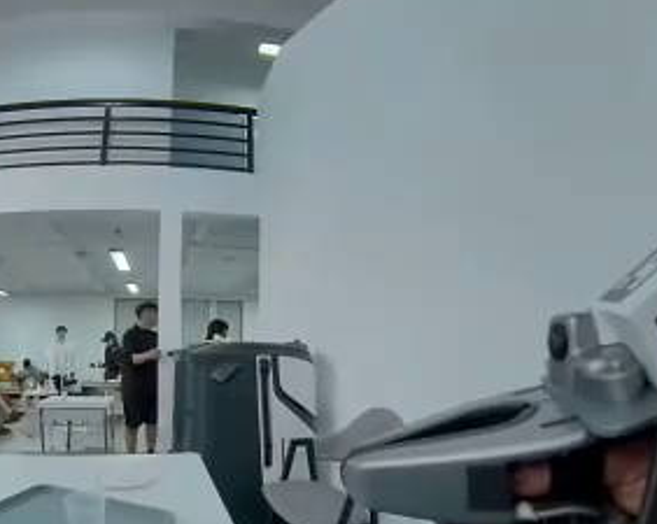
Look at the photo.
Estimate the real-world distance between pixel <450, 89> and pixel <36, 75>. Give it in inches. Straight line: 165.6 inches.
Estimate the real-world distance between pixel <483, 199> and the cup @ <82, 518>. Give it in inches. Straight line: 56.6 inches.
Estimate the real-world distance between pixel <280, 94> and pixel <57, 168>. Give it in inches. Straight line: 86.9 inches.
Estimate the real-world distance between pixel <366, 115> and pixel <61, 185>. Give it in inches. Straight line: 109.1 inches.
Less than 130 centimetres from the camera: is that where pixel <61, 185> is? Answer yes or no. No
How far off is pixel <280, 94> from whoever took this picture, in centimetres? Around 314.8 centimetres.
